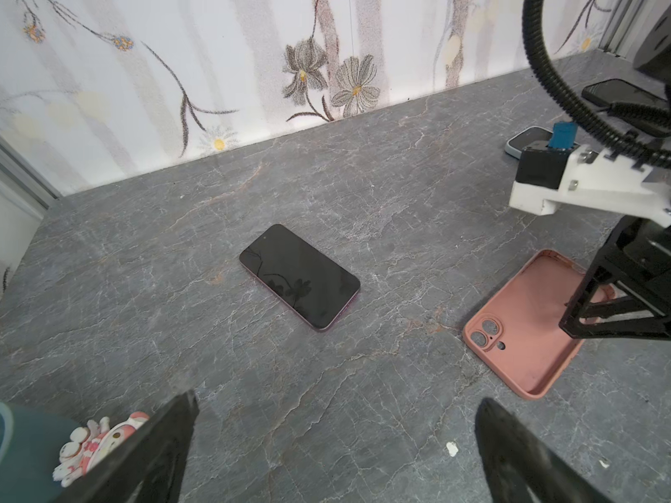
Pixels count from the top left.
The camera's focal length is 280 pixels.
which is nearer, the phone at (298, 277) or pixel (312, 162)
the phone at (298, 277)
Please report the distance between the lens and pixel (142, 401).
~26.9 centimeters
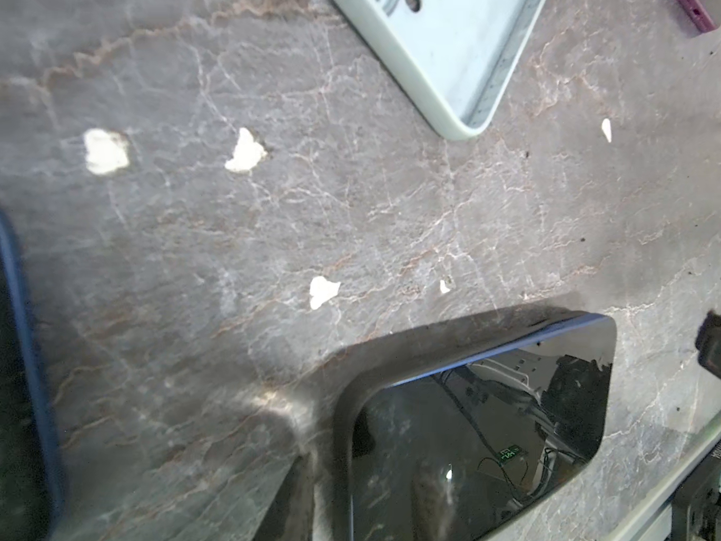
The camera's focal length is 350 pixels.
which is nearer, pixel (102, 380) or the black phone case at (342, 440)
pixel (102, 380)
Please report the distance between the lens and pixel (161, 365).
~8.5 centimeters
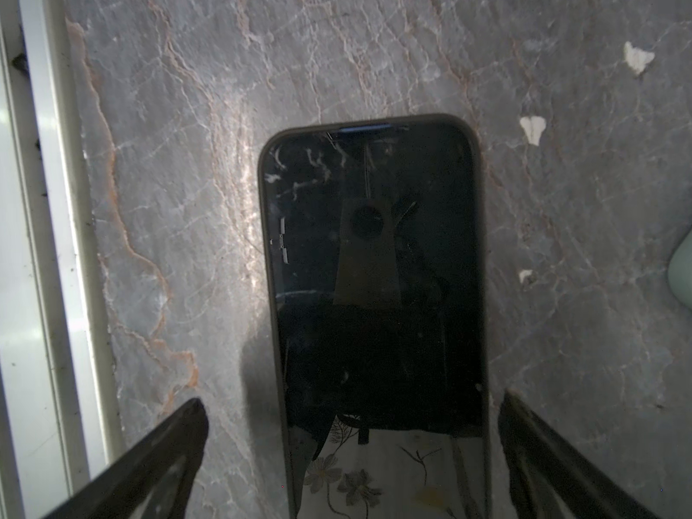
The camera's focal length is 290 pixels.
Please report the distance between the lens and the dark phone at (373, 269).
~10.3 centimeters
